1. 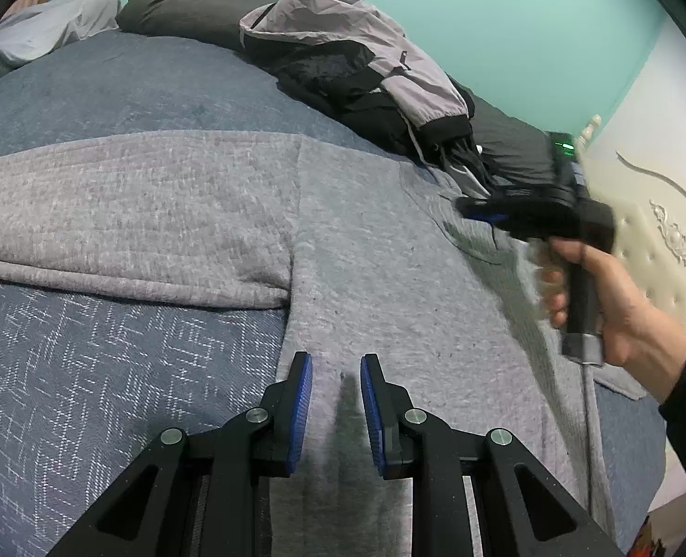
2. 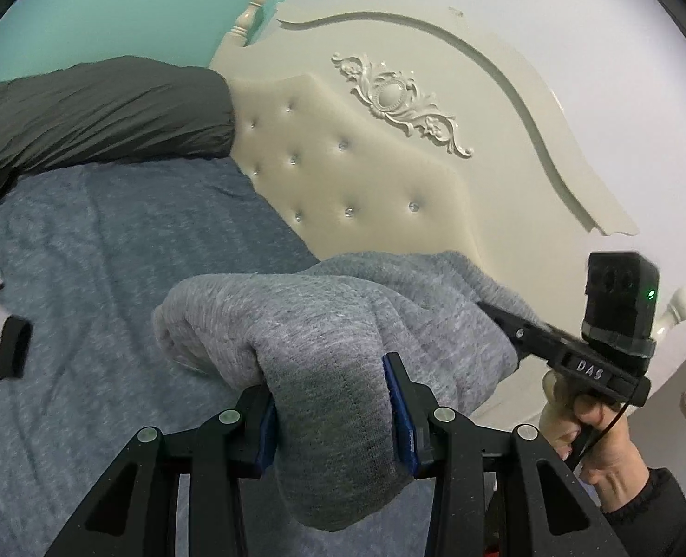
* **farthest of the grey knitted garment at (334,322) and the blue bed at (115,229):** blue bed
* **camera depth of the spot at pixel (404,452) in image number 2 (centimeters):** 7.0
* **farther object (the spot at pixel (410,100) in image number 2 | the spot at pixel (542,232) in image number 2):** spot at pixel (410,100) in image number 2
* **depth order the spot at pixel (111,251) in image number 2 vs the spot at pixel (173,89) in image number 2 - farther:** spot at pixel (173,89) in image number 2
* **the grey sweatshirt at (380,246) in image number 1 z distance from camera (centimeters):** 22.2
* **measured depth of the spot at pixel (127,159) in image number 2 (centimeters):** 49.3
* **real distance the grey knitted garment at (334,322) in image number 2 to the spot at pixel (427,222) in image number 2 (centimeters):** 42.5
